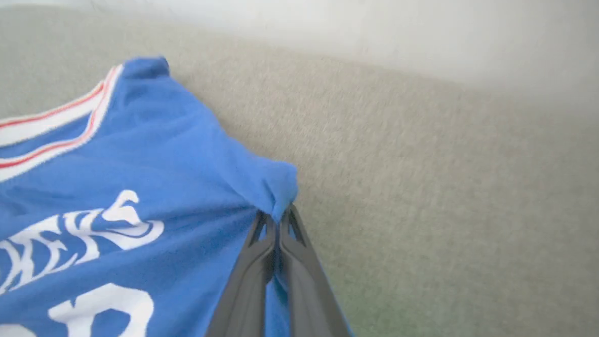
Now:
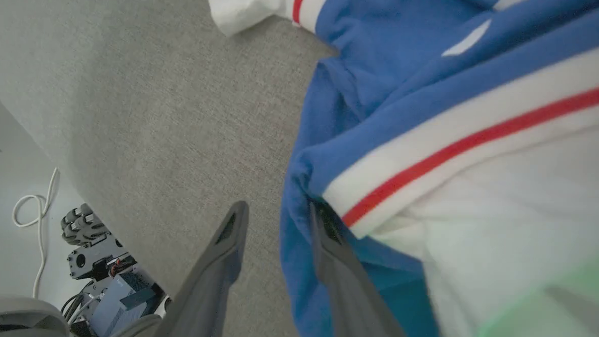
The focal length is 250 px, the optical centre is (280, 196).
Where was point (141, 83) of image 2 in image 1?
out of view
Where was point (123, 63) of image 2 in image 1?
out of view
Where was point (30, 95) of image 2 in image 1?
out of view
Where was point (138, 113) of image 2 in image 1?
out of view
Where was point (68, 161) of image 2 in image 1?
out of view
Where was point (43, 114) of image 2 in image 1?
out of view
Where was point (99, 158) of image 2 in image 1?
out of view
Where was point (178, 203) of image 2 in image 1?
out of view
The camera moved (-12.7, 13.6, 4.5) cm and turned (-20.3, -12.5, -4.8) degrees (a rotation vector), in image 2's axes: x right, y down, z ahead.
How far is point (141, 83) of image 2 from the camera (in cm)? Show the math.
In image 1: out of view, so can't triangulate
Depth ≈ 18.0 cm
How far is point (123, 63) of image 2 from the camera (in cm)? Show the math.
In image 1: out of view, so can't triangulate
Depth ≈ 19.1 cm
